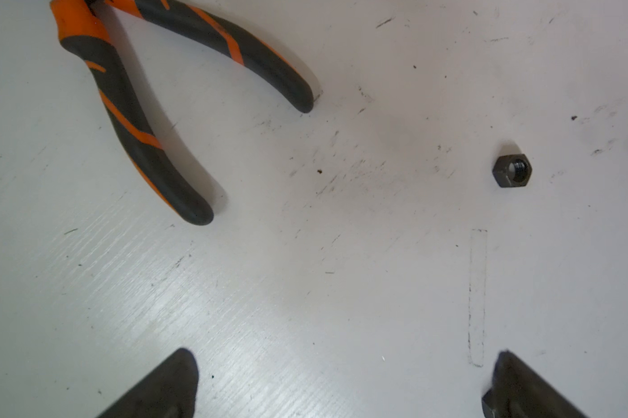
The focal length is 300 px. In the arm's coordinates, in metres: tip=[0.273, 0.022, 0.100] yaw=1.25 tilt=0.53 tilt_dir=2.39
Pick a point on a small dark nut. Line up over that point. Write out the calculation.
Small dark nut: pixel (512, 170)
Where the gripper would land: (307, 289)
Offset right in the image ≈ 0.134 m
Offset up in the image ≈ 0.069 m
Image right, in the arm's axes = (cos(yaw), sin(yaw)) = (cos(1.25), sin(1.25)) = (0.315, 0.949)
Image up, in the arm's axes = (-sin(yaw), cos(yaw)) = (-0.949, 0.315)
Move = offset right × image right + offset up × image up = 0.134 × (0.315, 0.949) + 0.069 × (-0.949, 0.315) = (-0.023, 0.149) m
Goal = tip + move = (0.273, 0.022) + (-0.023, 0.149) = (0.250, 0.171) m
Length of the move = √((-0.023)² + 0.149²) = 0.151 m
Already lined up (within 0.02 m)? 0.151 ≥ 0.02, so no
